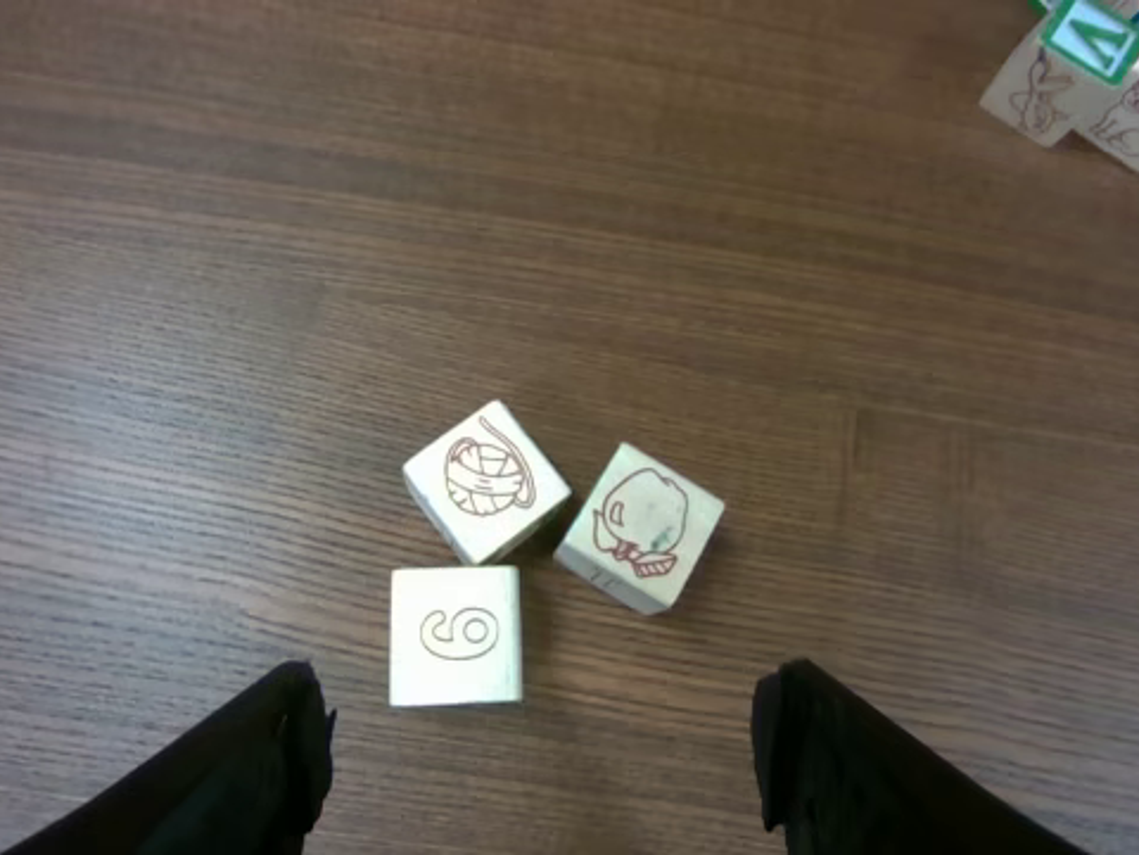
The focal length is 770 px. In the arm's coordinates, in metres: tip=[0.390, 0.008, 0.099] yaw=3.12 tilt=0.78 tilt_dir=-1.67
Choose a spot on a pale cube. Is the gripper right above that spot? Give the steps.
Pale cube: at (454, 604)
Where the gripper would land: (519, 693)
Gap right in the picture: about -0.015 m
Gap up in the picture: about 0.019 m
Picture right, in the arm's axes = (cos(yaw), sin(yaw)) = (cos(3.12), sin(3.12)) = (-1.000, 0.022)
Picture up, in the arm's axes = (-sin(yaw), cos(yaw)) = (-0.022, -1.000)
Move = gap right * picture right + gap up * picture up = -0.015 * (-1.000, 0.022) + 0.019 * (-0.022, -1.000) = (0.015, -0.019) m
Target = tip + move = (0.390, 0.008) + (0.015, -0.019) = (0.405, -0.011) m
Distance to move = sqrt(0.015^2 + (-0.019)^2) = 0.024 m
Lined up (within 0.02 m)? 0.024 >= 0.02, so no
